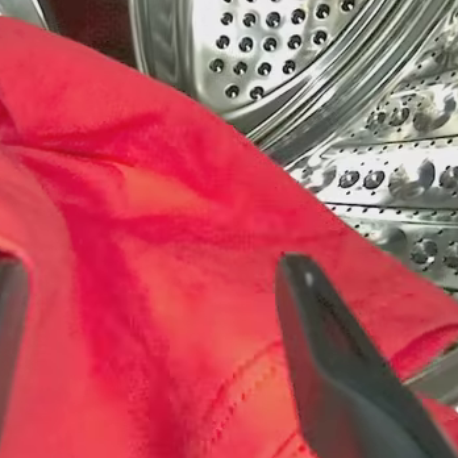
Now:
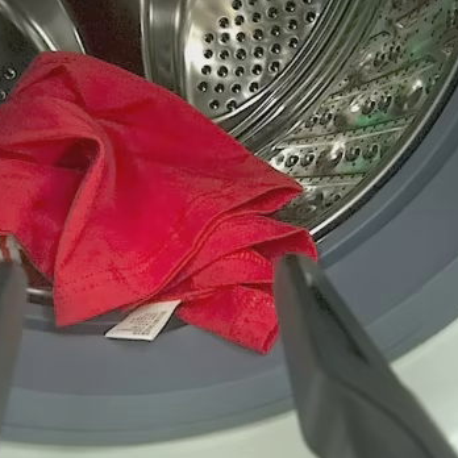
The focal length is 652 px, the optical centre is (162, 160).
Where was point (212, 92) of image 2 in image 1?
[230, 74]
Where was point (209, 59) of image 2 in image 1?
[228, 27]
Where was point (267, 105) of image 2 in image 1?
[309, 92]
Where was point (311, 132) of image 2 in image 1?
[377, 136]
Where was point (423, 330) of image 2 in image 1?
out of view
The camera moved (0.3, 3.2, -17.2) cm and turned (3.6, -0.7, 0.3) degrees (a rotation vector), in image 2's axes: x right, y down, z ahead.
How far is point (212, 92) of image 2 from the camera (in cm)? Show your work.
Match in image 1: (230, 74)
Lens distortion: small
Corrected for the turn = (230, 74) rotated by (-3.6, 0.7, -0.3) degrees = (237, 115)
Shift in x = 237 - 212 = 25 px
Pixels from centre = 237 - 162 = 75 px
Depth = (focal length * move right - pixels from centre * move ahead) / shift = (652 * 0.3 - 75 * (-17.2)) / 25 = (195.6 - (-1290)) / 25 = 1485.6 / 25 = 59.4 cm
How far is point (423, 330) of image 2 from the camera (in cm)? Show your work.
Match in image 1: out of view, so can't triangulate
Depth by eye ≈ 25.5 cm
